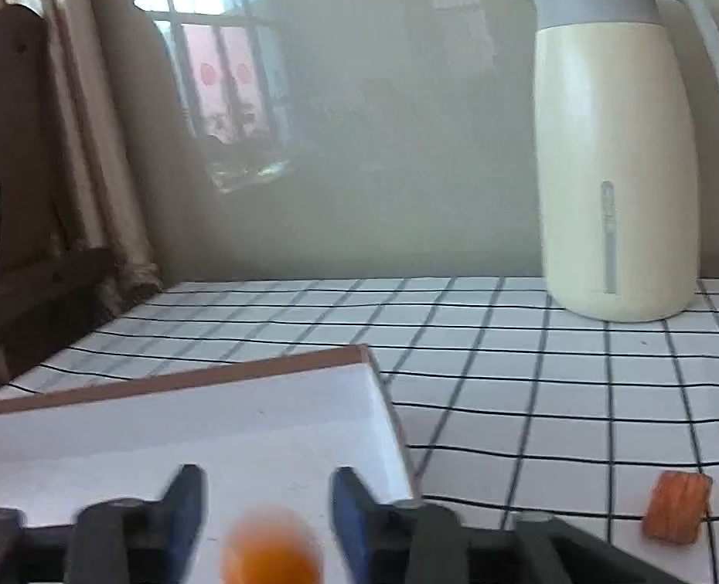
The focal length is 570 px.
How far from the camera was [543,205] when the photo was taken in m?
0.428

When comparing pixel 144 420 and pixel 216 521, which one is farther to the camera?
pixel 144 420

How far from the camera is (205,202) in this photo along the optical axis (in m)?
0.662

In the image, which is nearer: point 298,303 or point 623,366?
point 623,366

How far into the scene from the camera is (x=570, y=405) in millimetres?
308

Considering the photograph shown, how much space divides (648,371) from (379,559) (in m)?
0.297

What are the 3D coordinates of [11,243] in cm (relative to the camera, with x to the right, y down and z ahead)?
(-38.4, -6.2, 56.1)

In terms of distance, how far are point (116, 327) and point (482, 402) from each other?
388 millimetres

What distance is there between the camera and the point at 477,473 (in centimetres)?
26.5

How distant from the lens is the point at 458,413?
318 mm

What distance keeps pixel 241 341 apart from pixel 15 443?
0.207 meters

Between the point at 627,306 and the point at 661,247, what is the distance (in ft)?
0.162

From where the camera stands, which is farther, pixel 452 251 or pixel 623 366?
pixel 452 251

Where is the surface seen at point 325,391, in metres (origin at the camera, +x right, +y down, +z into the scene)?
(-0.018, 0.053, 0.308)

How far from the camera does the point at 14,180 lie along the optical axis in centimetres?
56.6

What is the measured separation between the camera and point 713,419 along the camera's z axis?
0.877ft

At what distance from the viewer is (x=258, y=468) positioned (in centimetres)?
28.4
